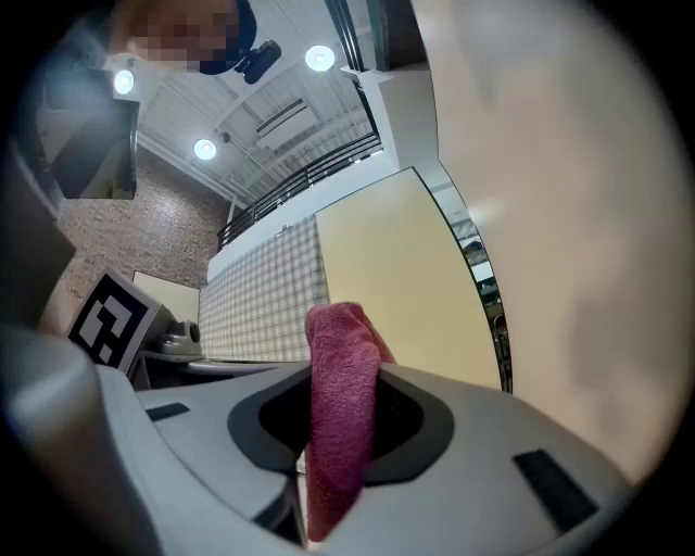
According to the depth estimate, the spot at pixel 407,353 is 62.8 cm from the camera.
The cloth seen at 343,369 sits 8.5 cm from the camera.
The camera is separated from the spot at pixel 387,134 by 133.1 cm.
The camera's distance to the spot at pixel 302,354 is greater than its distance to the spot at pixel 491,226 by 36.1 cm.
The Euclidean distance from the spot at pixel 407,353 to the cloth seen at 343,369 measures 65.9 cm.
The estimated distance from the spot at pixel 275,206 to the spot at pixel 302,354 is 272.3 cm.
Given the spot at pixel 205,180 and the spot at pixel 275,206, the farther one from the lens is the spot at pixel 205,180.
